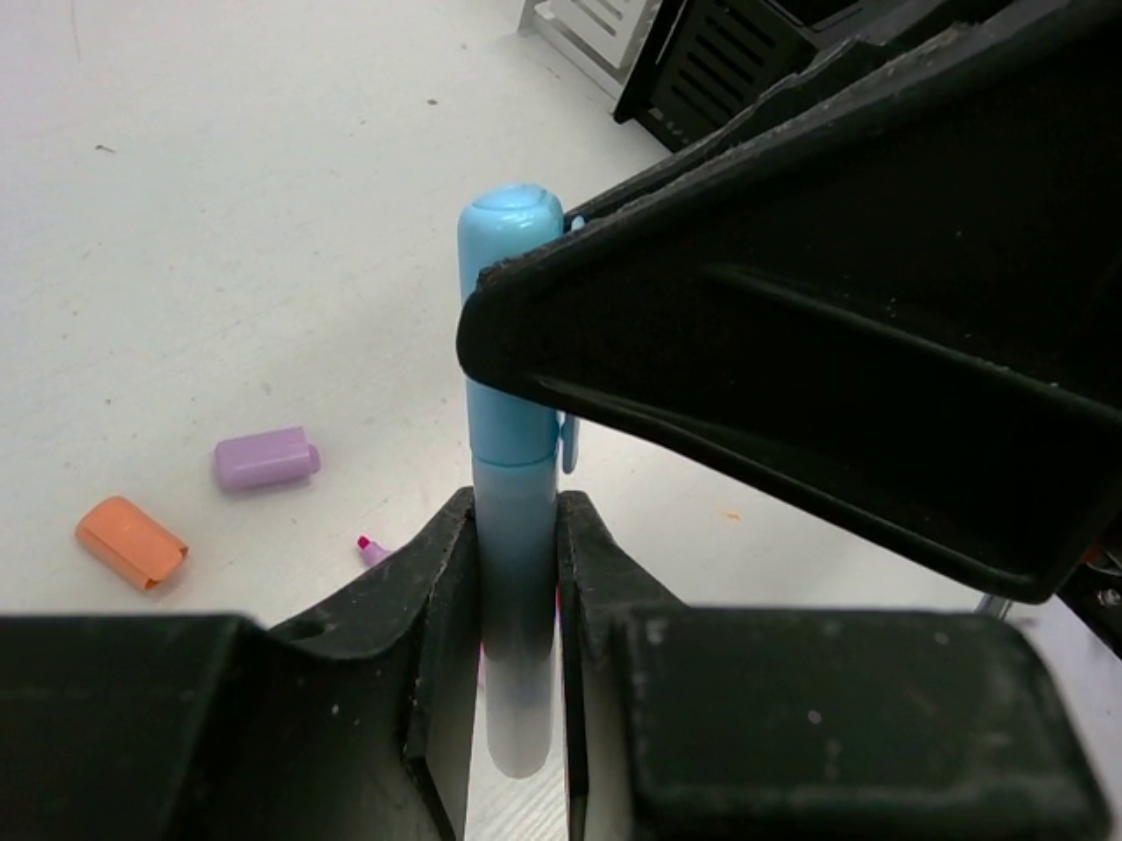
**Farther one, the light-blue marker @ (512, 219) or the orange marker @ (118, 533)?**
The orange marker

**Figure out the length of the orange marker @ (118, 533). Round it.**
About 4 cm

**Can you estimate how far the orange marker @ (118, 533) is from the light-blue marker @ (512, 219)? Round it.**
About 26 cm

